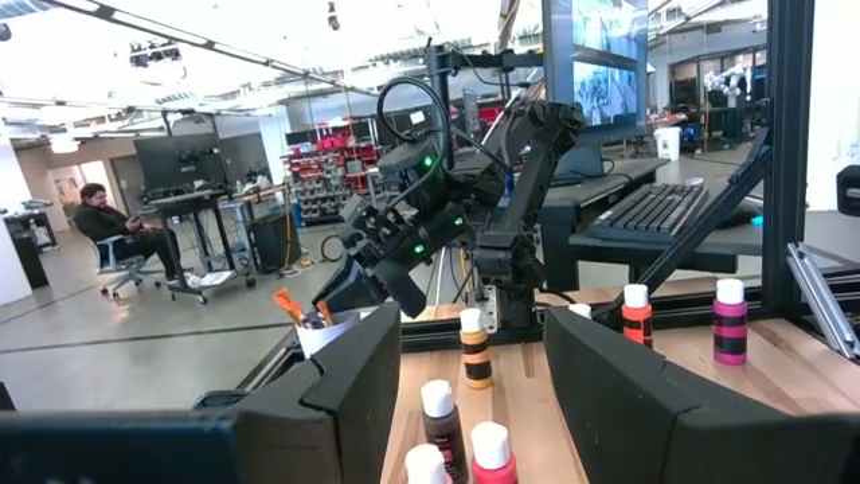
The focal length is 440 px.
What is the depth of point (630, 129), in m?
1.20
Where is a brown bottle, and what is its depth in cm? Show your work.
Location: (444, 430)
Endpoints: (426, 436), (461, 429)
Size in pixels = √((461 − 426)² + (436 − 429)²) = 36 px
Physical size ≈ 3.1 cm
Depth = focal length × physical size / size in pixels = 440 × 3.1 / 36 = 37.9 cm
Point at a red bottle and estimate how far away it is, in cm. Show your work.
Location: (493, 461)
Endpoints: (473, 453), (510, 452)
Size in pixels = √((510 − 473)² + (453 − 452)²) = 37 px
Physical size ≈ 2.7 cm
Depth = focal length × physical size / size in pixels = 440 × 2.7 / 37 = 32.1 cm
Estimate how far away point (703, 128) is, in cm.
467.9
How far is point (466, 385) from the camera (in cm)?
56.0
